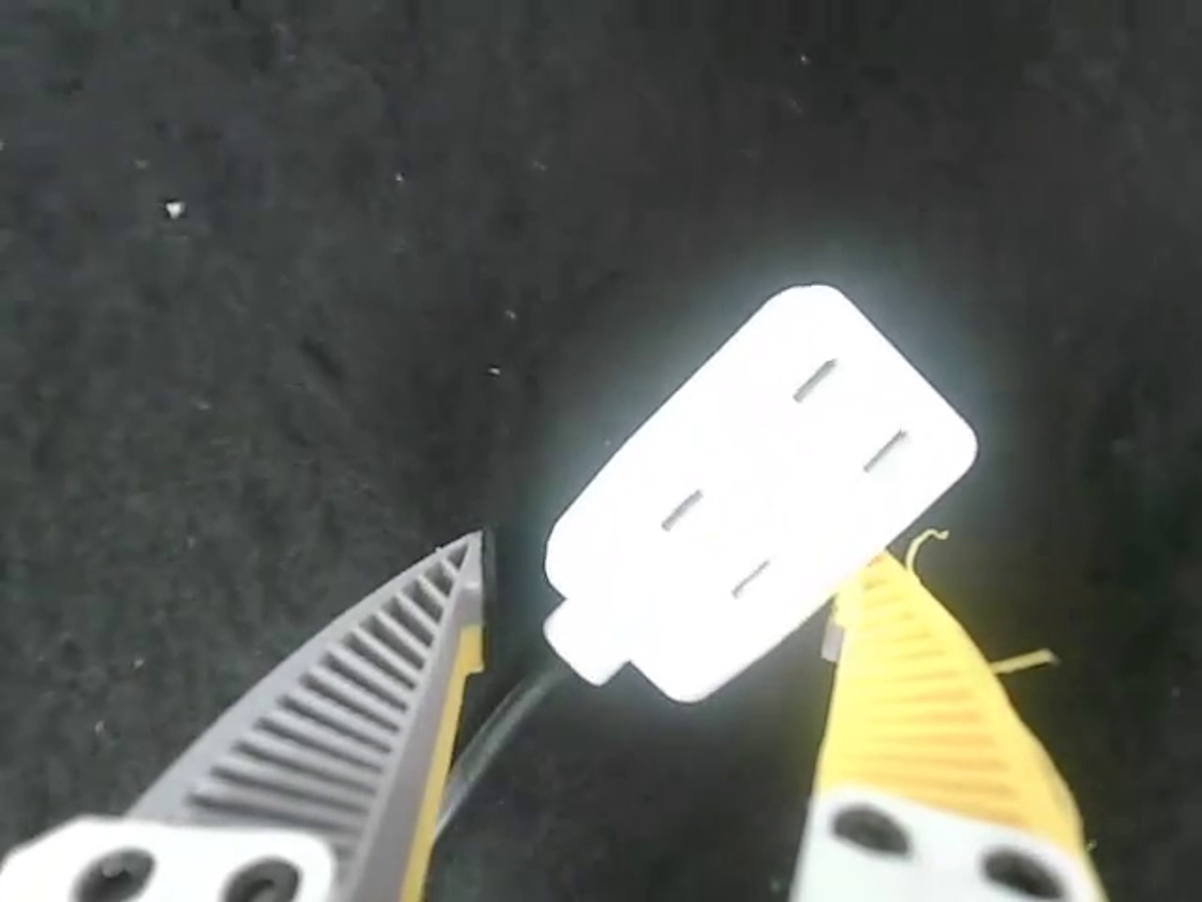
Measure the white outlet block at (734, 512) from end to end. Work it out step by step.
Real size ≈ 5.7 cm
Opposite edges: (575, 667), (900, 354)
Size in the image = √((900 - 575)² + (667 - 354)²) = 451 px
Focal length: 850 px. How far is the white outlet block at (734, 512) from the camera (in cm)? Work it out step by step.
Distance from the camera = focal length × real size / size in the image = 850 × 5.7 / 451 = 10.7 cm
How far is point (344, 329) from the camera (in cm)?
12.0
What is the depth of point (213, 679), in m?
0.123
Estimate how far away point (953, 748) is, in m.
0.084
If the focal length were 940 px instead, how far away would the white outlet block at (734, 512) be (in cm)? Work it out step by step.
Distance from the camera = focal length × real size / size in the image = 940 × 5.7 / 451 = 11.9 cm
